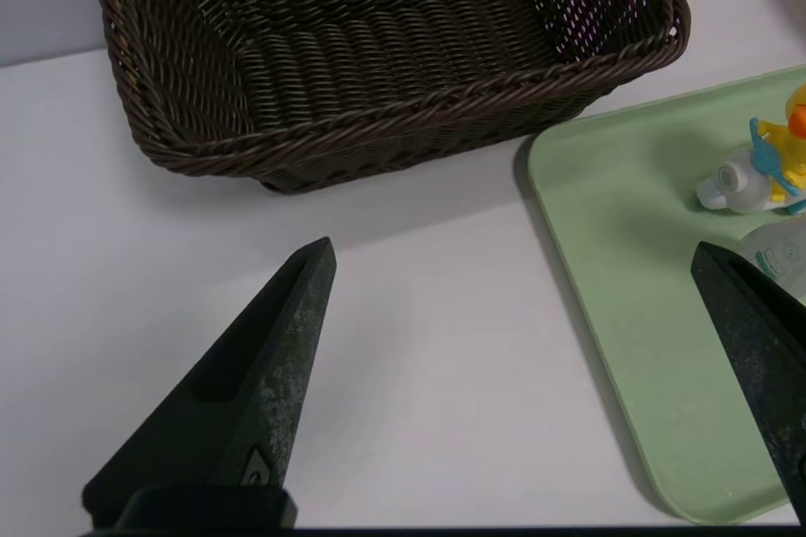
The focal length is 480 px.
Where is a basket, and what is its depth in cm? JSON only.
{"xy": [298, 94], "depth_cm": 34.3}
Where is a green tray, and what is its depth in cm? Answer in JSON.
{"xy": [619, 165], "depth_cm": 34.5}
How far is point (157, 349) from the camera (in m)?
0.289
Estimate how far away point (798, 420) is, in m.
0.083
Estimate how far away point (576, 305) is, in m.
0.310
